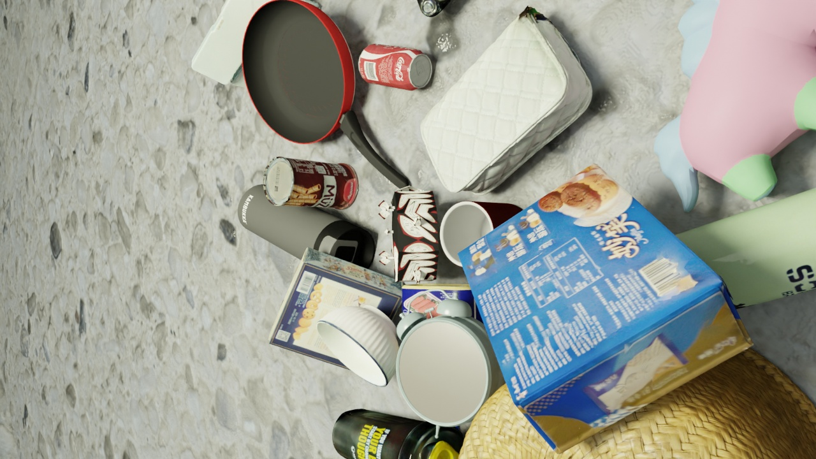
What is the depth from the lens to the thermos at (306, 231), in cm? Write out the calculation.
Edge pixels: (238, 204), (372, 259)
Actual size parallel to the image plane ≈ 22.2 cm
Size in the image = √((372 − 238)² + (259 − 204)²) = 145 px
Focal length ≈ 580 px
Depth = focal length × actual size ÷ size in the image = 580 × 22.2 ÷ 145 = 88.8 cm
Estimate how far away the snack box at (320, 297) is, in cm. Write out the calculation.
Edge pixels: (293, 277), (396, 314)
Actual size parallel to the image plane ≈ 15.1 cm
Size in the image = √((396 − 293)² + (314 − 277)²) = 109 px
Depth = focal length × actual size ÷ size in the image = 580 × 15.1 ÷ 109 = 80.3 cm
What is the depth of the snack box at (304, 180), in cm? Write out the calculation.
Edge pixels: (263, 180), (358, 186)
Actual size parallel to the image plane ≈ 13.8 cm
Size in the image = √((358 − 263)² + (186 − 180)²) = 95 px
Depth = focal length × actual size ÷ size in the image = 580 × 13.8 ÷ 95 = 84.3 cm
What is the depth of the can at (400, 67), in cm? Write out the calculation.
Edge pixels: (358, 60), (432, 73)
Actual size parallel to the image plane ≈ 10.1 cm
Size in the image = √((432 − 358)² + (73 − 60)²) = 75 px
Depth = focal length × actual size ÷ size in the image = 580 × 10.1 ÷ 75 = 78.1 cm
